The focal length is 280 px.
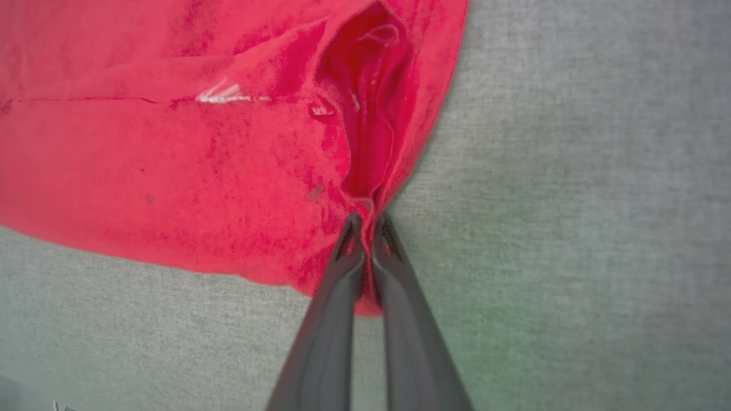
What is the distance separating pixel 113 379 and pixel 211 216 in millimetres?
115

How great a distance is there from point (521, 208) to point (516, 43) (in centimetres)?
5.5

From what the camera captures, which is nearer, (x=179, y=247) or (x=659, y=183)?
(x=659, y=183)

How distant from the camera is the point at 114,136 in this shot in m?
0.122

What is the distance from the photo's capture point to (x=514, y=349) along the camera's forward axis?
95 mm

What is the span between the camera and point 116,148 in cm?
12.2

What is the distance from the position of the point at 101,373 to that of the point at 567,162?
0.237m

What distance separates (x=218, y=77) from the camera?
10.9 centimetres

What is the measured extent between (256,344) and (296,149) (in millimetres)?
83

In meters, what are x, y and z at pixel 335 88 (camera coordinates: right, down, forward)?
(-0.010, -0.039, 0.096)

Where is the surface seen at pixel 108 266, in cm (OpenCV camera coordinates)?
(-12.6, 3.1, 13.3)

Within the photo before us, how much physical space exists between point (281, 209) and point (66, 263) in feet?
0.434

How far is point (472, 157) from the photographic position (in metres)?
0.095

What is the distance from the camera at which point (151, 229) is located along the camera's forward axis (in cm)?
12.2

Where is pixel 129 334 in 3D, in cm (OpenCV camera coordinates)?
(-11.6, 6.5, 13.3)

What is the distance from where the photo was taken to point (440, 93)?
0.094 meters

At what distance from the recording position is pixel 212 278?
0.390 feet

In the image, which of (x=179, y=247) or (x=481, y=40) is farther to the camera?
(x=179, y=247)

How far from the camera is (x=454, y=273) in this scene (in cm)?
9.7

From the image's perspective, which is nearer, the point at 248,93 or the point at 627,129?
the point at 627,129

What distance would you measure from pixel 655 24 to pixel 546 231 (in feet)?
0.244
